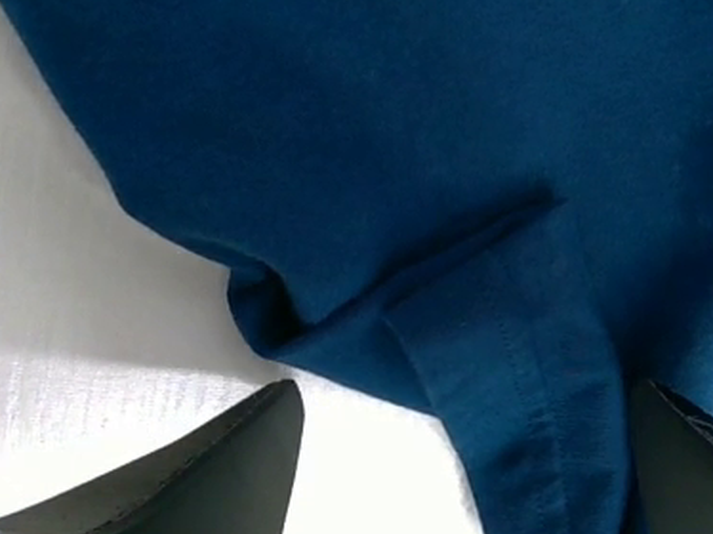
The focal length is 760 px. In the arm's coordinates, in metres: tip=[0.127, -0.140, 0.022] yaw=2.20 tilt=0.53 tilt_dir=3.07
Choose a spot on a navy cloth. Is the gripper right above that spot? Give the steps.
Navy cloth: pixel (525, 128)
Going straight down, the gripper lands at: (450, 390)
Error right in the image ≈ 0.018 m
Error up in the image ≈ 0.049 m
Image right, in the arm's axes = (cos(yaw), sin(yaw)) = (cos(2.20), sin(2.20)) = (-0.589, 0.808)
Image up, in the arm's axes = (-sin(yaw), cos(yaw)) = (-0.808, -0.589)
Move = error right * image right + error up * image up = 0.018 * (-0.589, 0.808) + 0.049 * (-0.808, -0.589) = (-0.050, -0.014) m
Target = tip + move = (0.127, -0.140) + (-0.050, -0.014) = (0.077, -0.154) m
Length of the move = sqrt((-0.050)^2 + (-0.014)^2) = 0.052 m
Lined up (within 0.02 m)? 0.052 >= 0.02, so no
